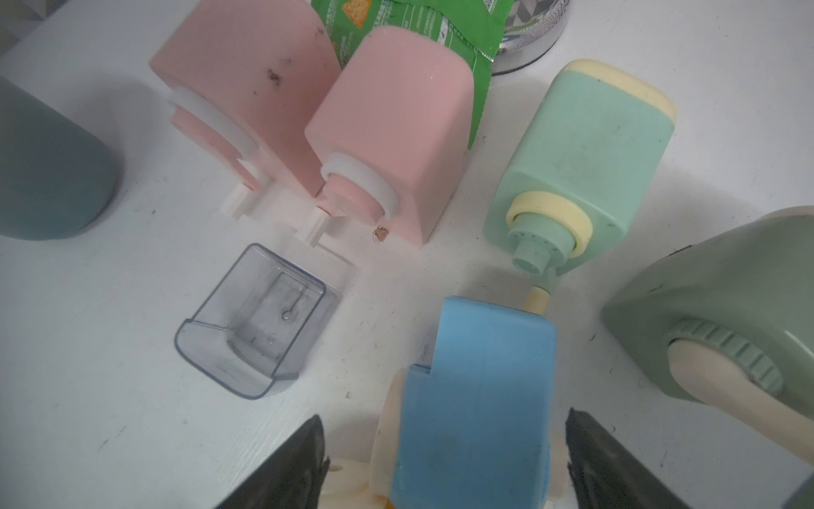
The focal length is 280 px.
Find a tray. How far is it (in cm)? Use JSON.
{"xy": [255, 321], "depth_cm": 16.9}
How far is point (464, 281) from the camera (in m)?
0.177
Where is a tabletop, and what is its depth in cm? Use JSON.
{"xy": [110, 418], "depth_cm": 15.6}
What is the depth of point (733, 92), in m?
0.224
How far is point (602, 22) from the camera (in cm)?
23.8
